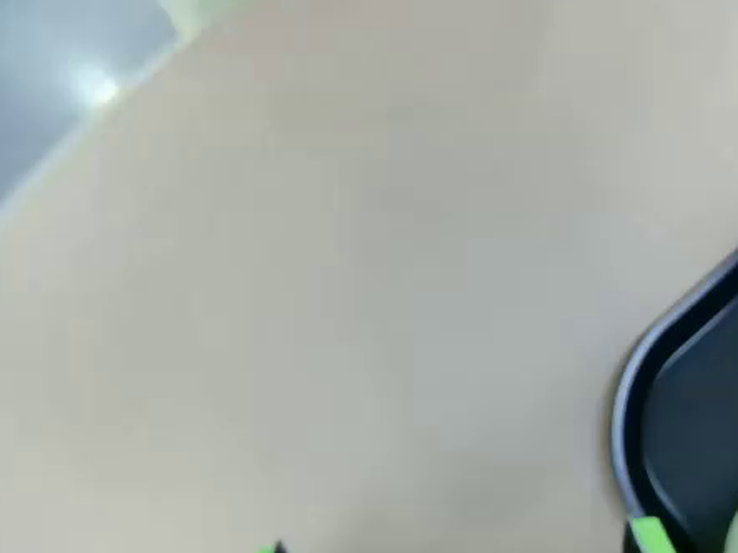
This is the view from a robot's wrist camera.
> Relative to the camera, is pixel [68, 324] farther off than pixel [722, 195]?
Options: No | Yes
Yes
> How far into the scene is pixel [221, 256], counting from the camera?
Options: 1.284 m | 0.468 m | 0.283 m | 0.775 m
0.283 m
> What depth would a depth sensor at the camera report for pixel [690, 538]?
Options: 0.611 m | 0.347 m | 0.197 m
0.197 m
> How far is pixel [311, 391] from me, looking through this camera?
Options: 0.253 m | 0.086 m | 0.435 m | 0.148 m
0.253 m
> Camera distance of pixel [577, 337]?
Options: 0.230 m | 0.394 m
0.230 m
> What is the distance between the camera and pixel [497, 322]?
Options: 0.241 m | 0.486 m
0.241 m
